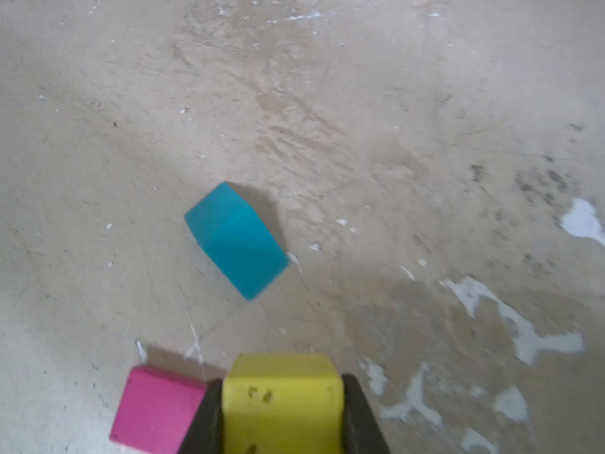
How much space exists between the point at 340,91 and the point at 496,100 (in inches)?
3.62

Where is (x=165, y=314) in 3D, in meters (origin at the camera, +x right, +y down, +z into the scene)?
(-0.071, 0.042, 0.169)

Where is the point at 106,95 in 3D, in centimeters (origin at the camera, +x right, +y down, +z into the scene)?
(-12.3, -7.7, 19.5)

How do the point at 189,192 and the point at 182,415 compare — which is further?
the point at 189,192

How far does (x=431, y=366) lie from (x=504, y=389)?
0.034m

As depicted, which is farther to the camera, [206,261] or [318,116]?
[318,116]

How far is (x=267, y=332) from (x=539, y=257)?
0.145 metres

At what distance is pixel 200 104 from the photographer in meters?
0.196

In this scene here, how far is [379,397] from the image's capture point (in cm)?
16.6

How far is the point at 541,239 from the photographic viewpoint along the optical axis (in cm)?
18.7

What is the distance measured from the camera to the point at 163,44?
0.205 m

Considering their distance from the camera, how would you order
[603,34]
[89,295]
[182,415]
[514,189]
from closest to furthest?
[182,415], [89,295], [514,189], [603,34]

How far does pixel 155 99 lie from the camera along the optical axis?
19.6cm

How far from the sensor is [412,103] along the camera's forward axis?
7.97 inches

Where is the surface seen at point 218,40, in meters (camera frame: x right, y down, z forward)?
(-0.055, -0.114, 0.207)

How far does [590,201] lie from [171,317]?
0.230 meters

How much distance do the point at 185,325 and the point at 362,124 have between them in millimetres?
144

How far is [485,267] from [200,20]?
22.1cm

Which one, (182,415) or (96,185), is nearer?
(182,415)

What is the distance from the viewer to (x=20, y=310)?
165mm

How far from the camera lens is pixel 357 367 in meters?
0.168

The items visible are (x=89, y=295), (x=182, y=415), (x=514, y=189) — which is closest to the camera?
(x=182, y=415)

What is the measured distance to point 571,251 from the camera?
18.7cm
